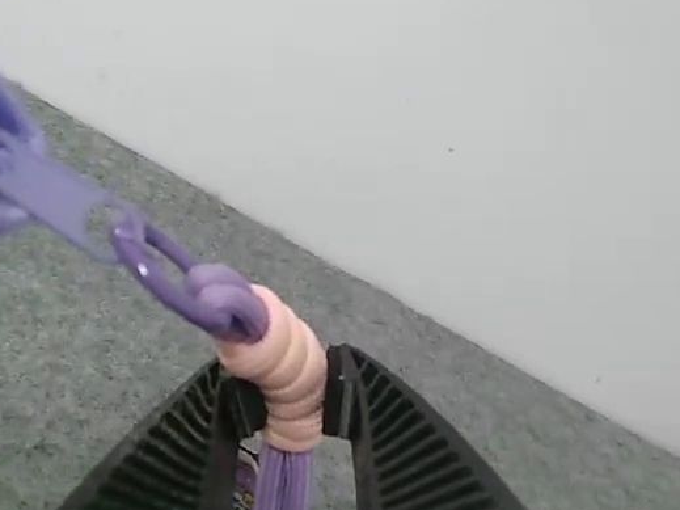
What is the distance between the camera and pixel (533,312)? I need it in inches.
Answer:
roughly 20.1 in
Compute the depth of pixel (539,307) in camera coordinates. I need it in inches.
Answer:
roughly 20.0 in
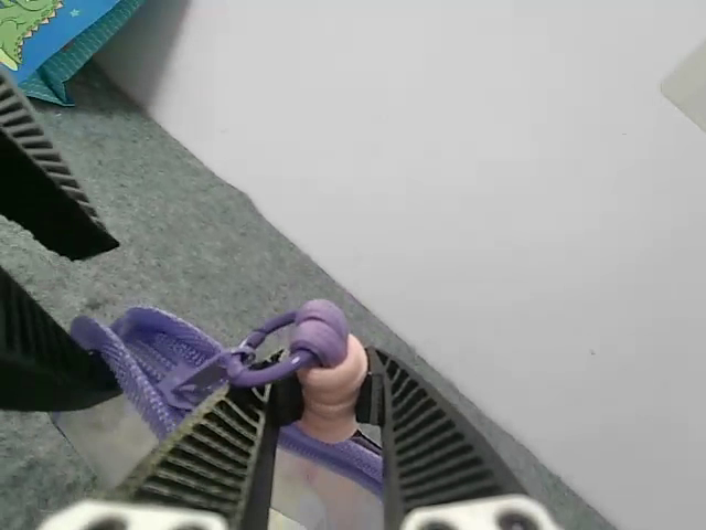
What is the distance between the camera and pixel (560,211)? I need it in inches.
Answer:
roughly 18.4 in
Compute the depth of pixel (180,483) in camera coordinates. I need it in inches.
Answer:
roughly 3.1 in
